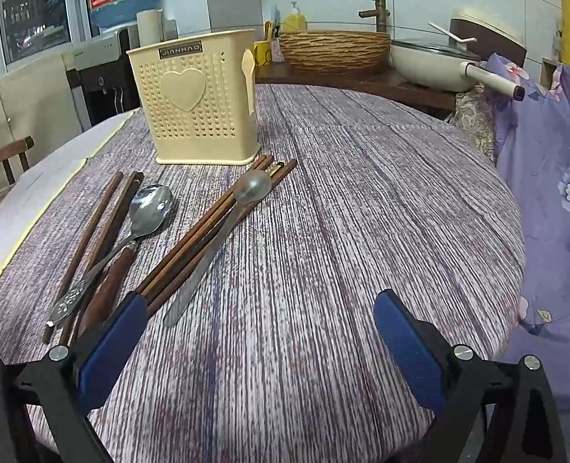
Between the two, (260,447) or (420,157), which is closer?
(260,447)

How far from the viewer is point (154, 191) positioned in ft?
0.80

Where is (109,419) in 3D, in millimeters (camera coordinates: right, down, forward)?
(-92, 107, 110)

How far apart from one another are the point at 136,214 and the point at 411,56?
2.445 ft

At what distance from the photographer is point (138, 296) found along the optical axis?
9.9 cm

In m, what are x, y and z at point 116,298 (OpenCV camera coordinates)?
(-0.121, 0.051, 0.179)

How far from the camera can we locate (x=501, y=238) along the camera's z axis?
20.8cm

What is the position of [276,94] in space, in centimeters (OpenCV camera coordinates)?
(-1.4, -30.0, 57.9)

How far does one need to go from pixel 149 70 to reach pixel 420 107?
698 millimetres

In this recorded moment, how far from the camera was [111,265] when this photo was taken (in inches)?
8.04

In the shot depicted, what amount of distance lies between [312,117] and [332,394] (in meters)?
0.42

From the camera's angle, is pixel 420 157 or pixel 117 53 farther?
pixel 117 53

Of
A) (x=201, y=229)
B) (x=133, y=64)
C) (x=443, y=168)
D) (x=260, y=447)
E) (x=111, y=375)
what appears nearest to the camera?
(x=111, y=375)

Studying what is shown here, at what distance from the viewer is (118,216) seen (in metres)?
0.25

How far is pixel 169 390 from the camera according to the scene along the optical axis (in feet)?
0.43

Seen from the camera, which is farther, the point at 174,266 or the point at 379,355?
the point at 174,266

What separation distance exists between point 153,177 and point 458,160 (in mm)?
393

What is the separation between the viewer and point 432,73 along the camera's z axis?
0.59 meters

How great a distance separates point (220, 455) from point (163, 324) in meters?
0.09

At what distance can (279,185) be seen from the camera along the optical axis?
0.29 m

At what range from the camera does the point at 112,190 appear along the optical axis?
292mm

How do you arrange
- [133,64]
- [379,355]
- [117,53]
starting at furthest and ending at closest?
[117,53] > [133,64] > [379,355]

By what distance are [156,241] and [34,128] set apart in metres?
0.99
